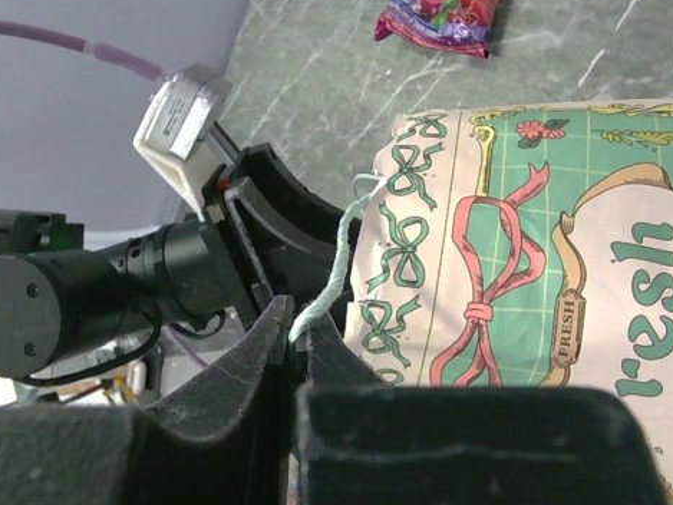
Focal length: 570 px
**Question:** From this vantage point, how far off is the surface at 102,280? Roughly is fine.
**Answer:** 288 millimetres

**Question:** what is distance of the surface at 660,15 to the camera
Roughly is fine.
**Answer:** 386 millimetres

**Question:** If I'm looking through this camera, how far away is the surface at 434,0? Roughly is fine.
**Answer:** 495 millimetres

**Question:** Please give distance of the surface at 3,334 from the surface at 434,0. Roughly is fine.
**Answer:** 428 millimetres

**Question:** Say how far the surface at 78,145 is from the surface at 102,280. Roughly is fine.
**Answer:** 605 millimetres

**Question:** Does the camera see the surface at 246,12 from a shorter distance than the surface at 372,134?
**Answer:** no

